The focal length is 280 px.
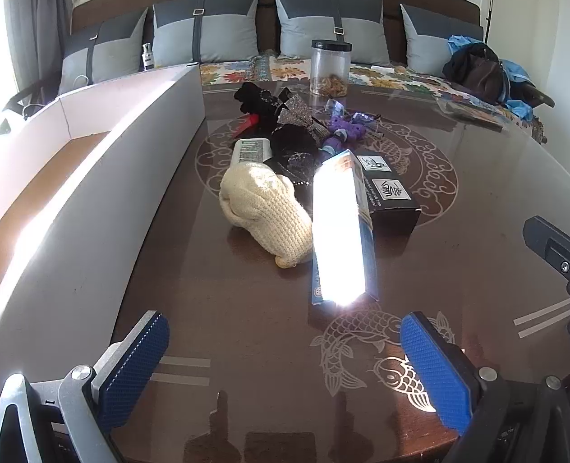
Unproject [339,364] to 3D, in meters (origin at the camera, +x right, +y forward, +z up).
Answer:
(0.036, 0.165, -0.087)

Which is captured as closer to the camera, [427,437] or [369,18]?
[427,437]

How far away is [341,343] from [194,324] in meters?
0.104

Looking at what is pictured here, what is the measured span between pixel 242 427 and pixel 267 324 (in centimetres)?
7.4

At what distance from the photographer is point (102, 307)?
6.34 inches

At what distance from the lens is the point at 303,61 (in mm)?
1081

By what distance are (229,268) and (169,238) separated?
0.229 ft

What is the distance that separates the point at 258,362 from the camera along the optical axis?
16.6 cm

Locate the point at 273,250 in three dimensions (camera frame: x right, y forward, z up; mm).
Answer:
(-9, 218, -15)

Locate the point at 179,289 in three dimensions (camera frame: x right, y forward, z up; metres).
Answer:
(-0.083, 0.204, -0.046)

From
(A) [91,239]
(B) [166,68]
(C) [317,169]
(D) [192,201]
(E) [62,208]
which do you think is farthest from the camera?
(B) [166,68]

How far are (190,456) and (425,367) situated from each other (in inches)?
5.53

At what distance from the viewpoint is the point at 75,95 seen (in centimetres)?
36.1

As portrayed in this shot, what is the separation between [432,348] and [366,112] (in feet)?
1.572

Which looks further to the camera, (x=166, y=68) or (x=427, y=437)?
(x=166, y=68)

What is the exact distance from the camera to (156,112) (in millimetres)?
248

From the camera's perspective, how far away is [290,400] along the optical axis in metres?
0.148

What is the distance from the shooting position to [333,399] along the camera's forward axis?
0.487 ft

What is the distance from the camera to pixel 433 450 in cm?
11.6

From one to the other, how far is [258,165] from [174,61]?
123.0cm

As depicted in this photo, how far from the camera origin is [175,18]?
3.206ft

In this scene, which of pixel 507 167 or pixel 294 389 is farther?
pixel 507 167

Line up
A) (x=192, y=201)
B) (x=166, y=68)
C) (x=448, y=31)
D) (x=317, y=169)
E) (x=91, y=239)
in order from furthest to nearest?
(x=448, y=31)
(x=166, y=68)
(x=192, y=201)
(x=317, y=169)
(x=91, y=239)
